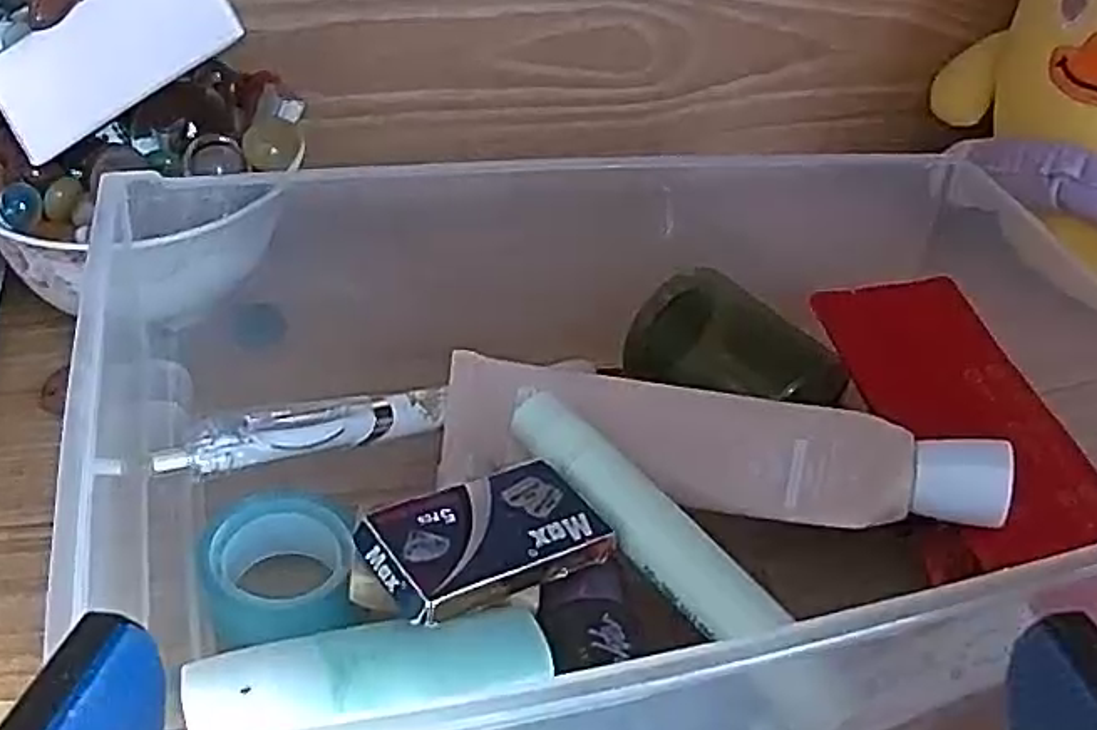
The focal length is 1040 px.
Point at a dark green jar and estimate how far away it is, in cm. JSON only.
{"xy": [732, 340], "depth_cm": 27.3}
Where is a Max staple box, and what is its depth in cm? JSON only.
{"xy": [488, 548], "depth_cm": 20.6}
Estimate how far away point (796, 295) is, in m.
0.320
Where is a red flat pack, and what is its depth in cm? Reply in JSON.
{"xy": [973, 404], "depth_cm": 27.8}
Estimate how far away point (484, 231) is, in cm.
27.1
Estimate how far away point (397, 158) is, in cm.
38.4
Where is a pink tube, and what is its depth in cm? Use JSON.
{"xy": [724, 449], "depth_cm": 24.7}
